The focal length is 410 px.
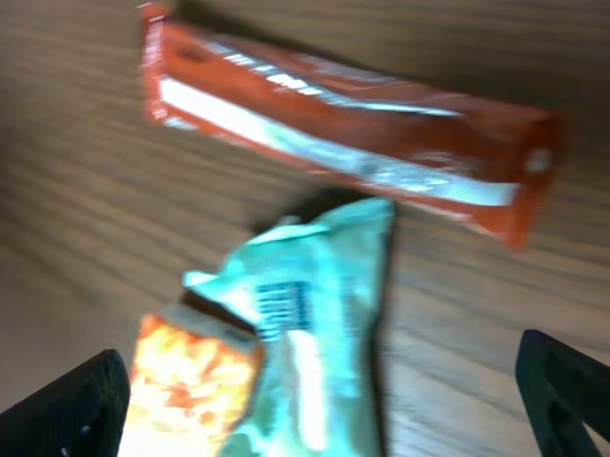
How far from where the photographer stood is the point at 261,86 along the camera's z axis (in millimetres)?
154

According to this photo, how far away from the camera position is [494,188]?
0.452 feet

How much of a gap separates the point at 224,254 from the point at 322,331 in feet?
0.24

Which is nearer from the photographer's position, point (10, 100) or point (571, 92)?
point (571, 92)

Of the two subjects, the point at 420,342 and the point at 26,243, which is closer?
the point at 420,342

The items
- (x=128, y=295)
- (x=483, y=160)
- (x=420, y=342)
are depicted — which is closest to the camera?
(x=483, y=160)

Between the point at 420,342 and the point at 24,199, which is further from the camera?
the point at 24,199

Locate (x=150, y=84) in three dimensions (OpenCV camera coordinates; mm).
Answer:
(-66, -61, 175)

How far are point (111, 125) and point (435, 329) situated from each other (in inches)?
7.03

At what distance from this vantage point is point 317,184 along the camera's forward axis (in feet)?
0.57

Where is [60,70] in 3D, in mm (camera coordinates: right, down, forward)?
(-126, -81, 212)

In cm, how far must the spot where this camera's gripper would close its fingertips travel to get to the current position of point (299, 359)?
4.3

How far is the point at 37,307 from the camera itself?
22.6cm

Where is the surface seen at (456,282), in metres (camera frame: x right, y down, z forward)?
(0.059, 0.021, 0.160)

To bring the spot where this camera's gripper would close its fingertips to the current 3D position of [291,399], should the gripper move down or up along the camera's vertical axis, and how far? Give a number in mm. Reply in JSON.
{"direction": "down", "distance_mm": 23}

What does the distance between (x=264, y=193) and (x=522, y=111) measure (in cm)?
10.4

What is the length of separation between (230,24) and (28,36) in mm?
119

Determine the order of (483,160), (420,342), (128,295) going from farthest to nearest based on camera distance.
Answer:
(128,295) → (420,342) → (483,160)

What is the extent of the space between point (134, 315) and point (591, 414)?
0.631ft

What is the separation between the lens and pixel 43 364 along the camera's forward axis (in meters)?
0.23

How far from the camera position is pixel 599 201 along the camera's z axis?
14.4 cm

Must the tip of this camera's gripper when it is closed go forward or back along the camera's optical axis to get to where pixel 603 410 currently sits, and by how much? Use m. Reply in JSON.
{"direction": "back", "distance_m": 0.027}

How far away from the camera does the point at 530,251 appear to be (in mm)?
152

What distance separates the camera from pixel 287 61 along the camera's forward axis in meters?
0.16

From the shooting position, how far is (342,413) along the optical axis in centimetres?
13.8

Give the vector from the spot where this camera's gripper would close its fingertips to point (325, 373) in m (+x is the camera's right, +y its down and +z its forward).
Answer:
(0.006, 0.013, 0.039)

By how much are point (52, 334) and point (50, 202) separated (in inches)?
2.82
